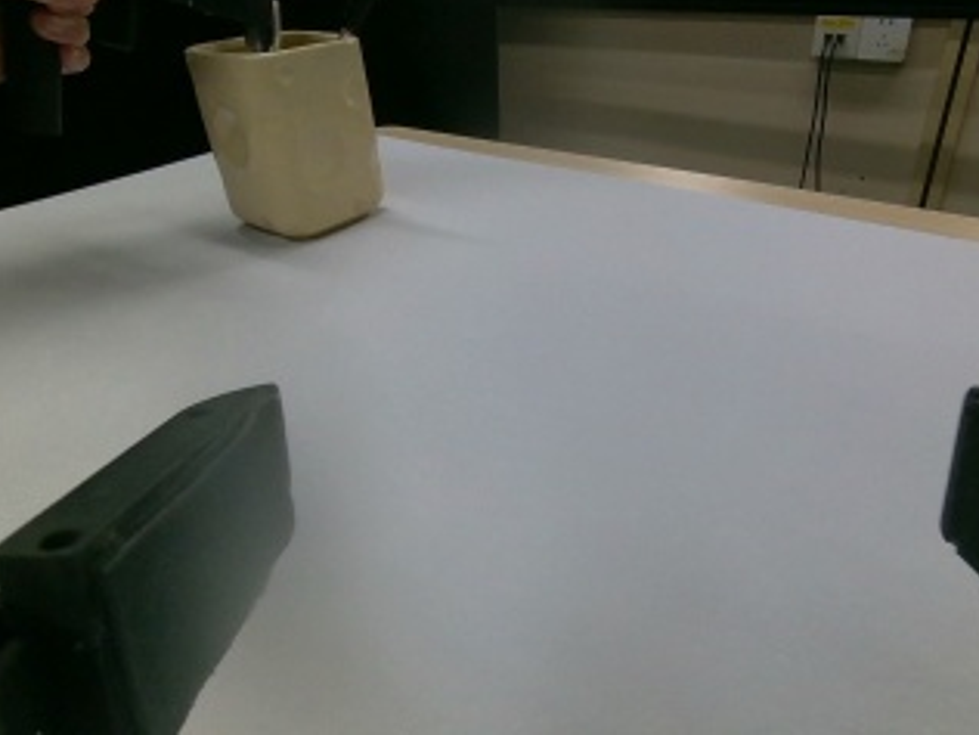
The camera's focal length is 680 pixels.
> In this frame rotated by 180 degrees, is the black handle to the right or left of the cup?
Right.
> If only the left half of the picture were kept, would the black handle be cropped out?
No.
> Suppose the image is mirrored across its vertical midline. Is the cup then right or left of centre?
Right.
